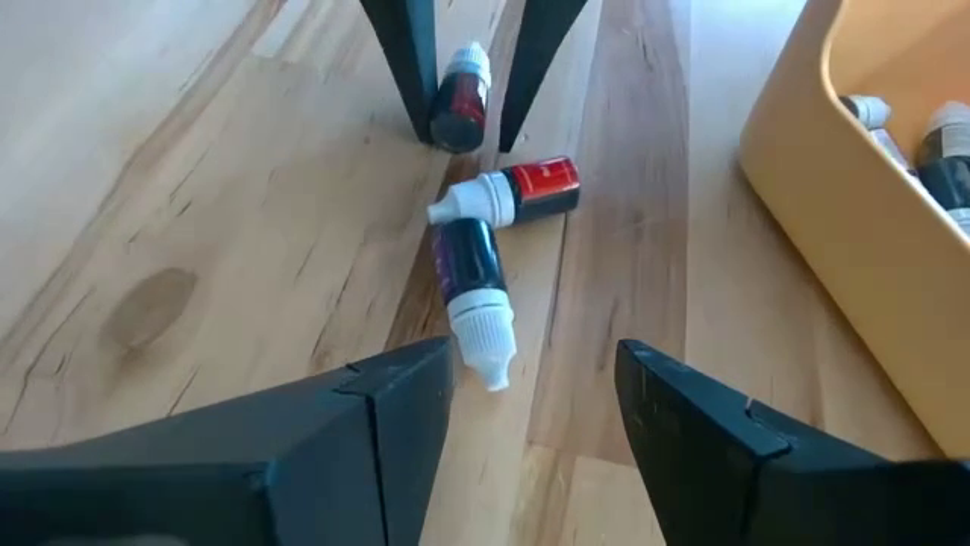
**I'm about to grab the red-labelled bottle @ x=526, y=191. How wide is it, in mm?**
17

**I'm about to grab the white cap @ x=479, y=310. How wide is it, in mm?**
15

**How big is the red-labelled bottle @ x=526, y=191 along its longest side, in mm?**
49

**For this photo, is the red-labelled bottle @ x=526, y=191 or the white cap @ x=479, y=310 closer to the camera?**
white cap

